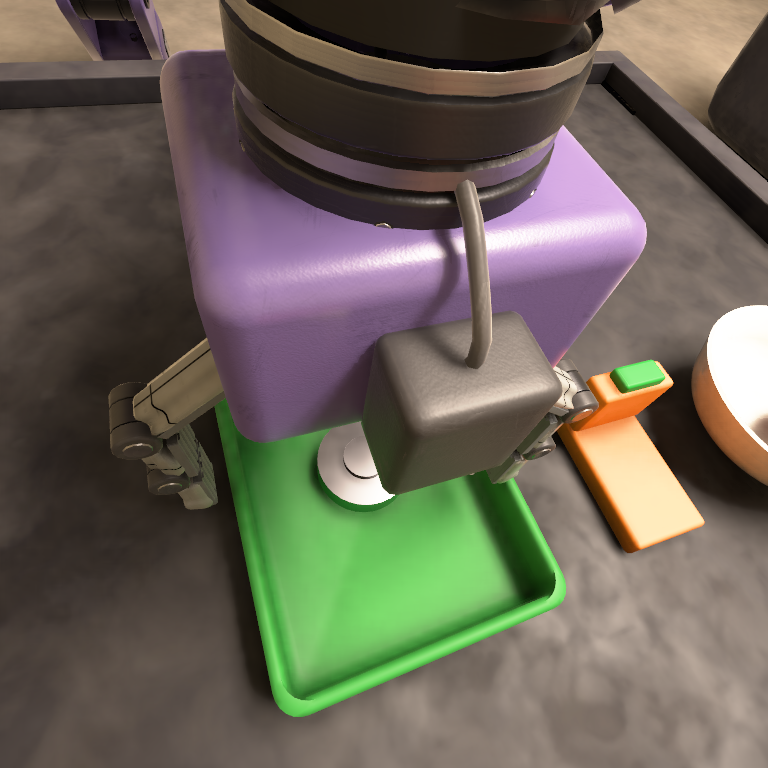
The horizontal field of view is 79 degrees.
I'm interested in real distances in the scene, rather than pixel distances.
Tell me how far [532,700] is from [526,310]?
0.21m

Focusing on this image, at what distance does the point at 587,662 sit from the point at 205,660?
0.612 feet

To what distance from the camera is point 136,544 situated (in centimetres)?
23.8

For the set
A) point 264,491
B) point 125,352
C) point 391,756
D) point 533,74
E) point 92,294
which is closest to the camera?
point 533,74

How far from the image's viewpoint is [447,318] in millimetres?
90

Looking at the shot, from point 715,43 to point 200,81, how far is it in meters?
2.40

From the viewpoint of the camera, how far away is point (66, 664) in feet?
0.68

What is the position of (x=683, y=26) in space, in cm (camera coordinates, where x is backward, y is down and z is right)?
(-178.8, -137.0, 114.8)

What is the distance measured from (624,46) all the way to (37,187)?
1952 mm

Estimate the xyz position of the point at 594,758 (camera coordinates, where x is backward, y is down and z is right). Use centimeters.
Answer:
(-21.4, 17.2, 9.7)

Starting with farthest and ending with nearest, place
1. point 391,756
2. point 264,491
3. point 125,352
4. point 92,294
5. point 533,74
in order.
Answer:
1. point 92,294
2. point 125,352
3. point 264,491
4. point 391,756
5. point 533,74

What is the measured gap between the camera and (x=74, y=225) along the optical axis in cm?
34.8

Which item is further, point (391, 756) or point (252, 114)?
point (391, 756)

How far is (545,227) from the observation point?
0.281 feet

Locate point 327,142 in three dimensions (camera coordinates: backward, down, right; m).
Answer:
(-0.072, -0.037, -0.009)

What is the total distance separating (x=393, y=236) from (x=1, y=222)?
39.6cm

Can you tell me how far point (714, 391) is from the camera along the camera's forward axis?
279 millimetres

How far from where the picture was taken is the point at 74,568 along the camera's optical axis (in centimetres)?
22.9

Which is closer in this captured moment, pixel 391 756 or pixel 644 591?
pixel 391 756

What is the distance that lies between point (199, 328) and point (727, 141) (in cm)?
159.4

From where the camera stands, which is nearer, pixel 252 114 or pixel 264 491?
pixel 252 114

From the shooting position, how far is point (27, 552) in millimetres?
230

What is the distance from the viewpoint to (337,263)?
75 millimetres
